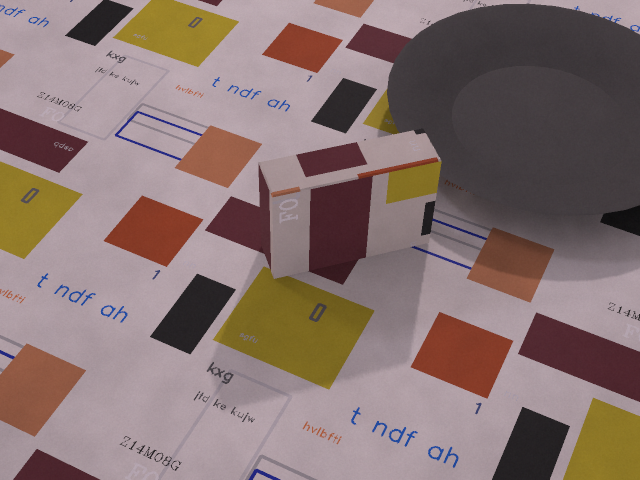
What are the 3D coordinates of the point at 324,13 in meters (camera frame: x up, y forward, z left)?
(0.153, 0.688, -0.003)

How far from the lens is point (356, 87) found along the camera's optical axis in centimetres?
63.8

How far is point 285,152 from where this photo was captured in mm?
598

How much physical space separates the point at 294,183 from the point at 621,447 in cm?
19.7

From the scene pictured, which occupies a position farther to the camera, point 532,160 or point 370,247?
point 532,160

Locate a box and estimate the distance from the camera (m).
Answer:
(347,202), 0.507 m

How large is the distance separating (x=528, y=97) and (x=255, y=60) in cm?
17.4

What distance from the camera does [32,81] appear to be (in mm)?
635

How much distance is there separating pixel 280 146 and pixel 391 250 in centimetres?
10.2

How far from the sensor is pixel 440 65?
63.5 centimetres

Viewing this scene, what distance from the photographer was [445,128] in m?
0.60

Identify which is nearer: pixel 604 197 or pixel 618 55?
pixel 604 197

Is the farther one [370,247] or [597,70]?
[597,70]

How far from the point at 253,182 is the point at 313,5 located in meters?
0.17

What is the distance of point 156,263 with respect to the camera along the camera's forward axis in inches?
21.25

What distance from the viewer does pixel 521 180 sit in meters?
0.58

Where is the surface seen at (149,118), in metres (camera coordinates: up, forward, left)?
(0.073, 0.615, 0.103)

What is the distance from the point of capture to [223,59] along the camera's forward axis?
65.3 centimetres
